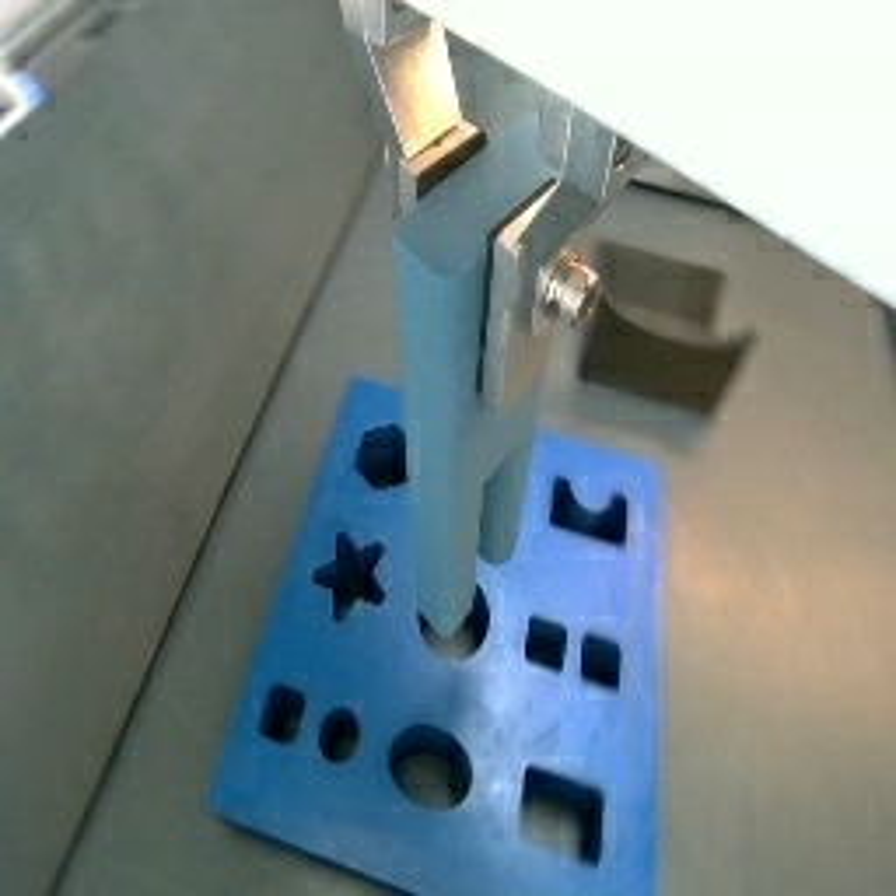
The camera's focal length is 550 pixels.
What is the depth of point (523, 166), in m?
0.13
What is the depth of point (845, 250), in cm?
6.6
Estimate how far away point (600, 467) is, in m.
0.38
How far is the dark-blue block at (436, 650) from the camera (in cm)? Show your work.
Real size ≈ 22.5 cm
Edges: (274, 605), (655, 712)
Size in the image = √((655 − 274)² + (712 − 605)²) = 396 px
Distance = focal length × real size / size in the image = 550 × 22.5 / 396 = 31.2 cm
